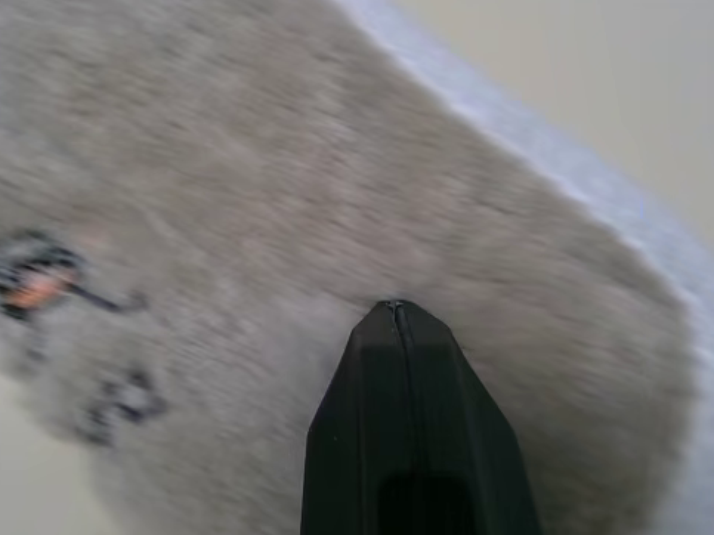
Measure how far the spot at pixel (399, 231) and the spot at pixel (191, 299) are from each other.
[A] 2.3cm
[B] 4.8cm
B
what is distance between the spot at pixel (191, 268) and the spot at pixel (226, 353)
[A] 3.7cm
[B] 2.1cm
B
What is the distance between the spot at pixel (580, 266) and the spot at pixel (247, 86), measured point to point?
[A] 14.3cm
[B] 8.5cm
B
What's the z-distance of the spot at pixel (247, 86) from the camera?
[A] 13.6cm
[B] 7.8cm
A
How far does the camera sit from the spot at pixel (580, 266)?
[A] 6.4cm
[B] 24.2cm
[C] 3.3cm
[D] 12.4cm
D
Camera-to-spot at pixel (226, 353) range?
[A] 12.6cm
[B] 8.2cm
A
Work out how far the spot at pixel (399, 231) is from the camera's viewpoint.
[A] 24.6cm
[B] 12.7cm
B
